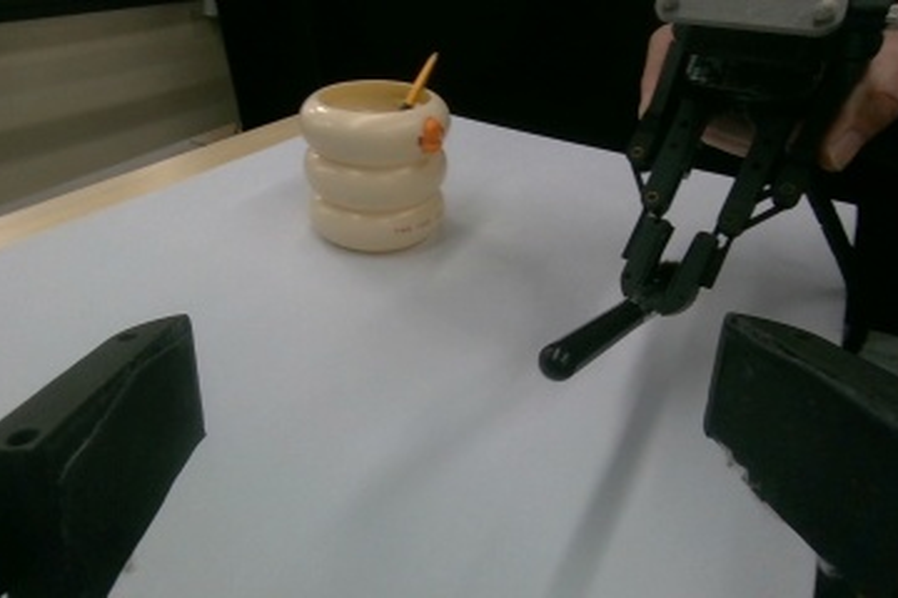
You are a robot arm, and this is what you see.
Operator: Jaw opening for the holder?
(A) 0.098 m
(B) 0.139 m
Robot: (A) 0.098 m
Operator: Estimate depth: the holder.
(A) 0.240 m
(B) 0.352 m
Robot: (B) 0.352 m
